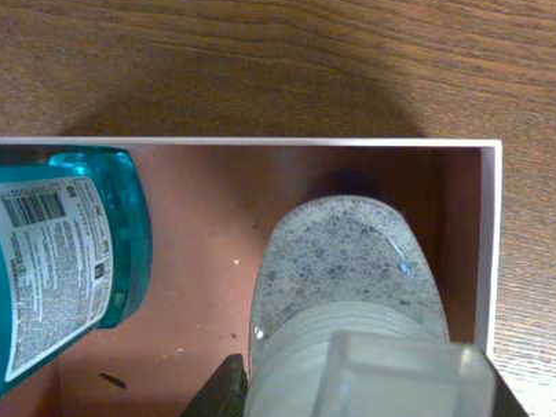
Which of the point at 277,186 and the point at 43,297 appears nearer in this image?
the point at 43,297

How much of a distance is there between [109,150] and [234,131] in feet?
0.180

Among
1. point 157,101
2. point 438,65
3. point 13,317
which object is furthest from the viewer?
point 157,101

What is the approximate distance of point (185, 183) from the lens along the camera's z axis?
21.9 cm

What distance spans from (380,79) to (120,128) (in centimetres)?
12.5

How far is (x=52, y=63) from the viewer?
0.734ft

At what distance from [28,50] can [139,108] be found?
2.34 inches

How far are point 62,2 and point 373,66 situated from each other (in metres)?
0.148

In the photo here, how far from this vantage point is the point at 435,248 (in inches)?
7.99

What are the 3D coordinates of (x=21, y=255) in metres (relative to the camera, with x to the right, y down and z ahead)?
(-0.073, 0.014, 0.136)

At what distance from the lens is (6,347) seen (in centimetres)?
13.3

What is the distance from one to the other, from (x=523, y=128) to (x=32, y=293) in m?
0.203

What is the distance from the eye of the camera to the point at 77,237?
16.1 centimetres

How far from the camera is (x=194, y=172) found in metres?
0.218

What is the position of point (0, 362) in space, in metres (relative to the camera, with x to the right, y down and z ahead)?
(-0.077, 0.043, 0.131)

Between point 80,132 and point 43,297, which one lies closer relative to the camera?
point 43,297

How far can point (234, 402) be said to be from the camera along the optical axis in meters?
0.084

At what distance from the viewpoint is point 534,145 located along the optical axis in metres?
0.195

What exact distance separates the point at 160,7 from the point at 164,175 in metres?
0.077

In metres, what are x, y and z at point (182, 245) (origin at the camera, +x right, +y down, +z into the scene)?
(-0.046, 0.018, 0.224)

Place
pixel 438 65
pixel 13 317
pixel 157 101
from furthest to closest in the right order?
pixel 157 101 → pixel 438 65 → pixel 13 317

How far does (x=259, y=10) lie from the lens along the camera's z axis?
20.7cm
